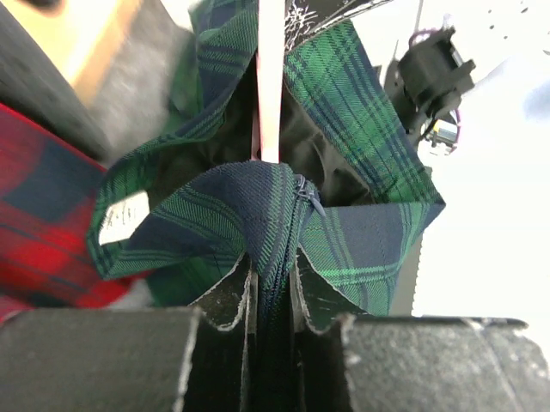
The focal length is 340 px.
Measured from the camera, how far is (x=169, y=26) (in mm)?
510

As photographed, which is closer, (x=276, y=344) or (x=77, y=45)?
(x=276, y=344)

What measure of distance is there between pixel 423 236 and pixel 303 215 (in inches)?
16.68

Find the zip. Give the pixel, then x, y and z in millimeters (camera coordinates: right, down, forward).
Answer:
[273, 257], at (-2, 15, 103)

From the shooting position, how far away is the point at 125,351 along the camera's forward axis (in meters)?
0.03

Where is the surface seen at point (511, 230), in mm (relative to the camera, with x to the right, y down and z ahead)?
(358, 36, 515)

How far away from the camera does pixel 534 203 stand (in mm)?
535

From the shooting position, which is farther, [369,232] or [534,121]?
[534,121]

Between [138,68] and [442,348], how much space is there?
547 mm

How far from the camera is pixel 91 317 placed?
0.04 m

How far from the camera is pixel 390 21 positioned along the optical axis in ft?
1.92

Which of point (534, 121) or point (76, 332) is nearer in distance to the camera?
point (76, 332)

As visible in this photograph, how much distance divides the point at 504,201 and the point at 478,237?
0.08 meters

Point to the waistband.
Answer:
[267, 85]

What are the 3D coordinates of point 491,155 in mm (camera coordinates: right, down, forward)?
(346, -85, 546)

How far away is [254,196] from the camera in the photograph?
0.11m

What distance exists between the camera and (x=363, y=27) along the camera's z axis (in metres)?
0.57

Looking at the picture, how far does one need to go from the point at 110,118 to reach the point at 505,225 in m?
0.60

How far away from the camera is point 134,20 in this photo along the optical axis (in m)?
0.50
